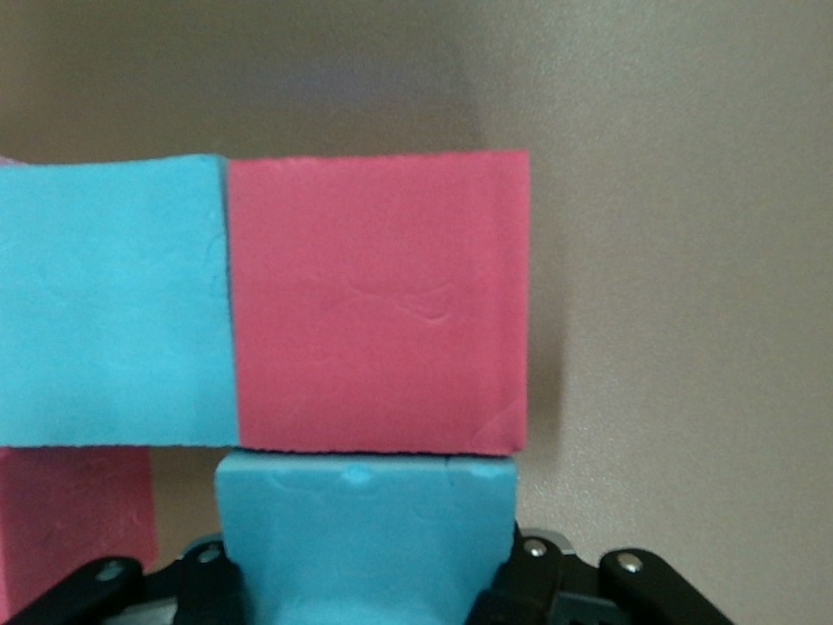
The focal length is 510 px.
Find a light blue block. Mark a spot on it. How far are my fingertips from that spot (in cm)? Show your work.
Where the fingertips would meet: at (386, 498), depth ~ 16.4 cm
Light blue block: at (117, 311), depth ~ 10.3 cm
Ahead = object depth - fingertip depth = 10.3 - 16.4 = -6.1 cm
Right of the fingertips ~ -5.1 cm
Down from the fingertips ~ -6.0 cm
Total distance = sqrt(ahead**2 + right**2 + down**2) = sqrt((-6.1)**2 + (-5.1)**2 + (-6.0)**2) = 10.0 cm
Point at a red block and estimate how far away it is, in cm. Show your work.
Pixel: (380, 267)
Opposite edges: (233, 303), (526, 303)
Size in pixels = 526 - 233 = 293 px
Actual size ~ 5.7 cm
Distance from the camera = focal length * actual size / size in pixels = 510 * 5.7 / 293 = 9.9 cm
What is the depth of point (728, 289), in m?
0.15
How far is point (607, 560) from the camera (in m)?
0.11
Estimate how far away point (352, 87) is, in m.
0.16
